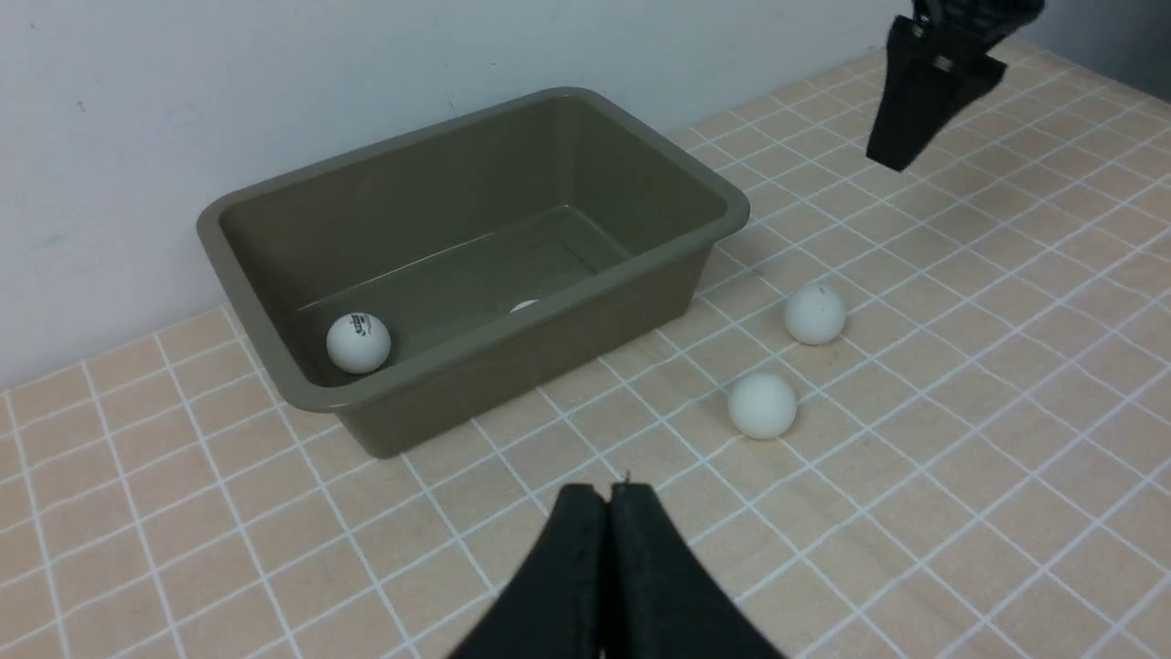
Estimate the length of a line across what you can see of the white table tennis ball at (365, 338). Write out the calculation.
Real size ≈ 4.0 cm
Edges: (329, 357), (386, 329)
Apparent size = √((386 - 329)² + (357 - 329)²) = 64 px
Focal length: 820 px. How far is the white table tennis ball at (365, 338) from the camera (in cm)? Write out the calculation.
Distance from the camera = focal length × real size / apparent size = 820 × 4.0 / 64 = 51.2 cm
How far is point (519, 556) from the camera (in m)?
0.454
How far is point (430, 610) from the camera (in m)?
0.431
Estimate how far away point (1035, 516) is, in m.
0.463
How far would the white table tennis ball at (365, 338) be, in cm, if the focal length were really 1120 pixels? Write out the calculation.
Distance from the camera = focal length × real size / apparent size = 1120 × 4.0 / 64 = 70.0 cm
